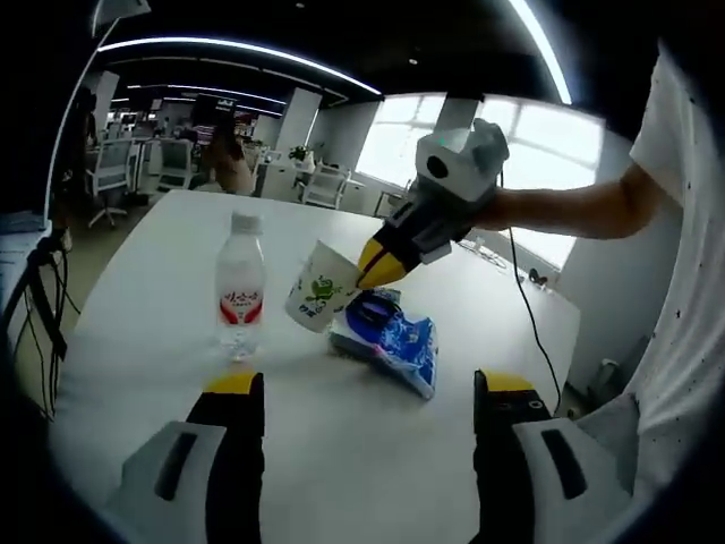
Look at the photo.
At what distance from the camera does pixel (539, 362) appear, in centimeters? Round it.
~46 centimetres

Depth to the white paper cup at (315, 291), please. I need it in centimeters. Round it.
~23 centimetres

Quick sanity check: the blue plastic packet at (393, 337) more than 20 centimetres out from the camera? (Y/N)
Y

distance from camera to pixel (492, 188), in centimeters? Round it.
~20 centimetres

